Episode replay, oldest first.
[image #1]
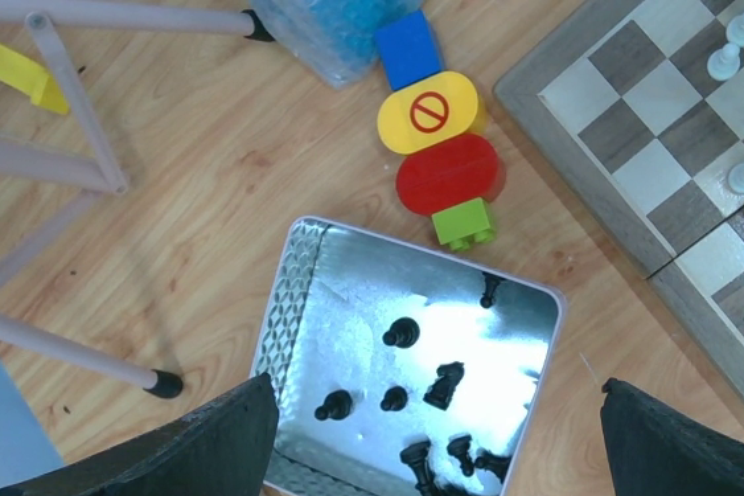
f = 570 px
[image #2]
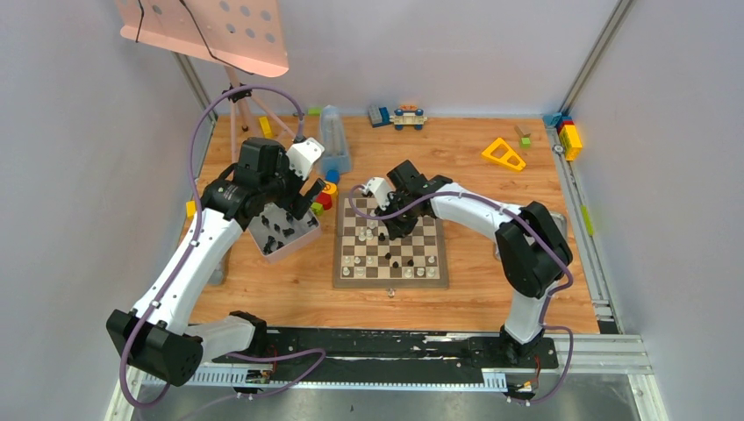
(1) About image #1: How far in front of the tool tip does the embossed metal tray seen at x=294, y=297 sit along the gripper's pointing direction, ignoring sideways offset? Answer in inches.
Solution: Close to 6.8 inches.
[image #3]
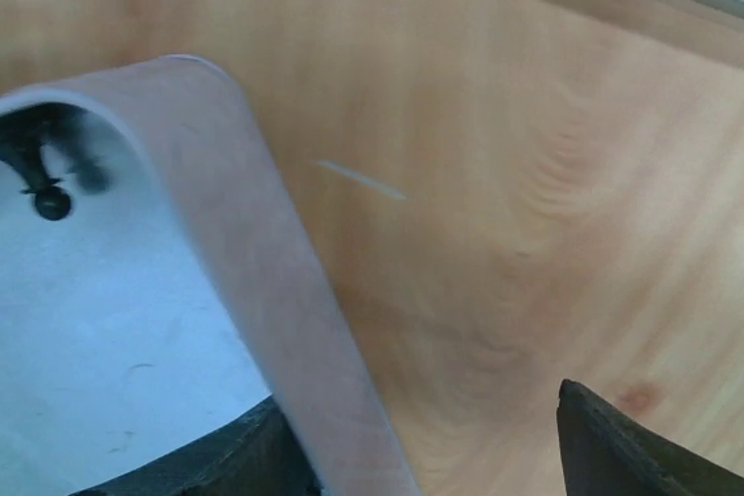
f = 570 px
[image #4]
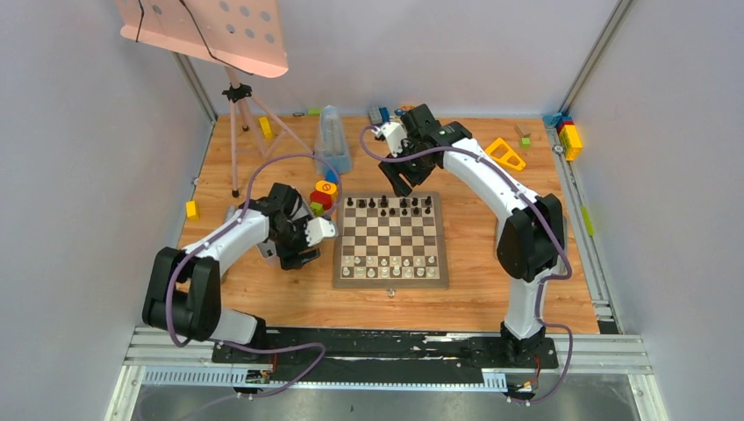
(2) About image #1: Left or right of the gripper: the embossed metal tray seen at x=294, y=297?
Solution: Should be left.
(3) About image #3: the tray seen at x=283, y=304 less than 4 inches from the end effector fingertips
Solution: yes
